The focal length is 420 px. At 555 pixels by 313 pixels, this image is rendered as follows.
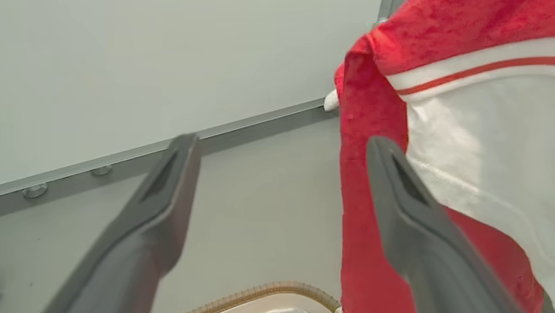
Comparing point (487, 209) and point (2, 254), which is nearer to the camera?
point (487, 209)

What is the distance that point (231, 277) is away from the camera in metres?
0.618

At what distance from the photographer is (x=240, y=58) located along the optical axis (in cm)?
69.2

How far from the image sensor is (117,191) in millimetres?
726

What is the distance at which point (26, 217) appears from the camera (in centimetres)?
67.1

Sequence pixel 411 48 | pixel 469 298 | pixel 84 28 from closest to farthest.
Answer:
pixel 469 298 < pixel 411 48 < pixel 84 28

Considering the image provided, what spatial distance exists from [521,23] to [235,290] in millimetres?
516

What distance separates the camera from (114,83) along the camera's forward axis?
60.7 centimetres

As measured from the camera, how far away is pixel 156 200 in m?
0.083

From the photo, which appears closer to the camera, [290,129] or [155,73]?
[155,73]

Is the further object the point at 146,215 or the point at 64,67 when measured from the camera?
the point at 64,67

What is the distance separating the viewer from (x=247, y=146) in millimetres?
838

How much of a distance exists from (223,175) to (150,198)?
0.694 metres

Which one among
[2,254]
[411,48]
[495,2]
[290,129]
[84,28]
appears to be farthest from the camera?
[290,129]

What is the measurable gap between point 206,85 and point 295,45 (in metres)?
0.179

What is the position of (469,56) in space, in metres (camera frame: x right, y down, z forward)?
(0.094, -0.049, 0.200)

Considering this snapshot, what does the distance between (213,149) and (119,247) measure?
0.761 metres

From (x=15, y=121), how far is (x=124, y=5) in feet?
0.732

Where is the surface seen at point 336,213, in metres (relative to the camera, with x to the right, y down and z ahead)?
(0.102, 0.096, 0.721)

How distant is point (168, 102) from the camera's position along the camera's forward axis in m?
0.676

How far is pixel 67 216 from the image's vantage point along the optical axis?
67.9cm

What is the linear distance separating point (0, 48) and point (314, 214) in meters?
0.521

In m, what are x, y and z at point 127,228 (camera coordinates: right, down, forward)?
(-0.027, 0.013, 0.077)
